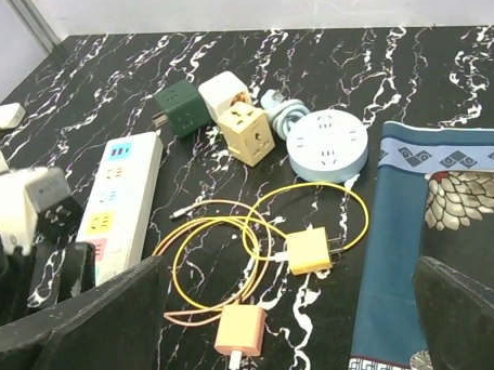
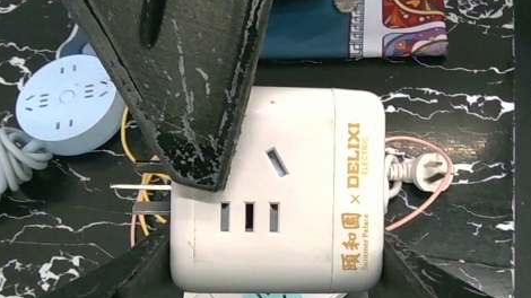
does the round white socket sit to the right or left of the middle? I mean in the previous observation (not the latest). right
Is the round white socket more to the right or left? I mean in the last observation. left
